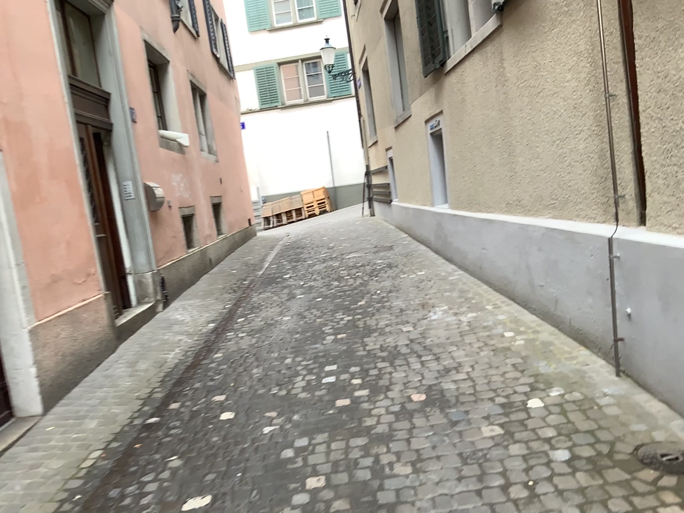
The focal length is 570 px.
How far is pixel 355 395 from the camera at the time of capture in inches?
138

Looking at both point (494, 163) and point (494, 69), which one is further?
point (494, 163)

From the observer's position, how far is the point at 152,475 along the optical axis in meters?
2.94

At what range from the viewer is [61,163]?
4.41 meters

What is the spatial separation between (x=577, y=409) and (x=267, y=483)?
5.23 ft

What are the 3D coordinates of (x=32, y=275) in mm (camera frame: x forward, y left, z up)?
(3928, 2101, -128)

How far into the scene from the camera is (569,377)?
326cm

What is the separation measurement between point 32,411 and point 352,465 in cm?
229

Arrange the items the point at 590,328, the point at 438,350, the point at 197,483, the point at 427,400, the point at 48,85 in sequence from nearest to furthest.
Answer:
the point at 197,483, the point at 427,400, the point at 590,328, the point at 438,350, the point at 48,85

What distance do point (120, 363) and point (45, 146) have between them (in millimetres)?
1816

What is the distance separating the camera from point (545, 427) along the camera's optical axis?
2766 millimetres

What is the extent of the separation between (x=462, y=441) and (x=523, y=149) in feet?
8.31

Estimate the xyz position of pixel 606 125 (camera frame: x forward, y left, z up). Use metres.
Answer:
(3.18, -1.51, 0.73)

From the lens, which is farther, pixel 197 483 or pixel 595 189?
pixel 595 189

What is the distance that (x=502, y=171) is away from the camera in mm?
4879

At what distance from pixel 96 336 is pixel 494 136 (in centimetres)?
363

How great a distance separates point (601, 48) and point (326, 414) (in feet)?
8.39

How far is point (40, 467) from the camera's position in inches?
122

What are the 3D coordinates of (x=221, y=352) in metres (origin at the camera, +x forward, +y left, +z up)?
(4.76, 0.96, -0.80)

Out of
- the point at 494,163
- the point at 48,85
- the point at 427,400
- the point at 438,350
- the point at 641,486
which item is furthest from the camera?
the point at 494,163

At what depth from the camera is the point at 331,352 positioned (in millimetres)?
4348

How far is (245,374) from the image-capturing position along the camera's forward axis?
13.8ft

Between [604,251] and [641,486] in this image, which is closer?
[641,486]
